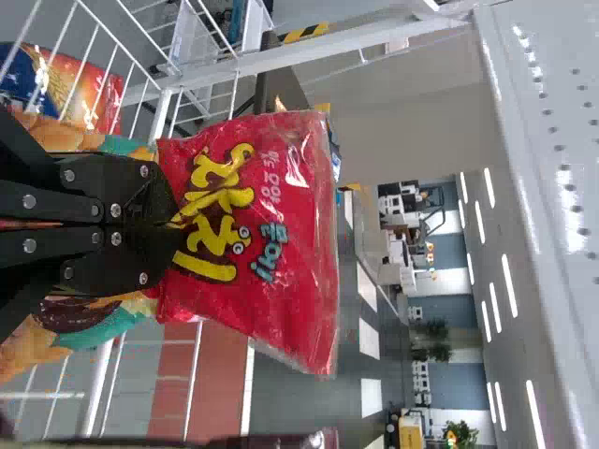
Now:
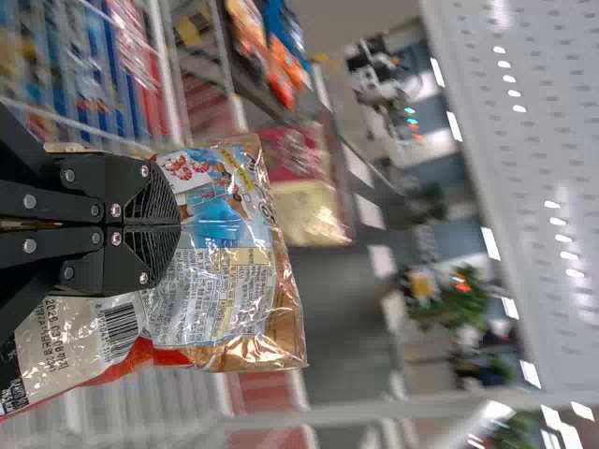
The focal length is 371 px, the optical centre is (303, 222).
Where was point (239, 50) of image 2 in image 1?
hidden
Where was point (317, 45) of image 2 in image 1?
[352, 171]
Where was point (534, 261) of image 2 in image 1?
out of view
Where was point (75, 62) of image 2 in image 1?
out of view
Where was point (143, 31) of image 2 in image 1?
hidden
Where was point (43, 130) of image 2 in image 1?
out of view
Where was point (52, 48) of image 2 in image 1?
out of view
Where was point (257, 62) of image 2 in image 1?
hidden
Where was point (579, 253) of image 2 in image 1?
out of view
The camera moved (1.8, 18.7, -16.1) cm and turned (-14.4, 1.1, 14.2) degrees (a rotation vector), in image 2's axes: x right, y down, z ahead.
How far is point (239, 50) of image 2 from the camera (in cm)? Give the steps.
Match in image 1: hidden, so can't triangulate
Estimated depth ≈ 118.9 cm
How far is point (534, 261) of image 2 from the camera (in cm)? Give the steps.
Match in image 1: out of view, so can't triangulate
Estimated depth ≈ 33.6 cm
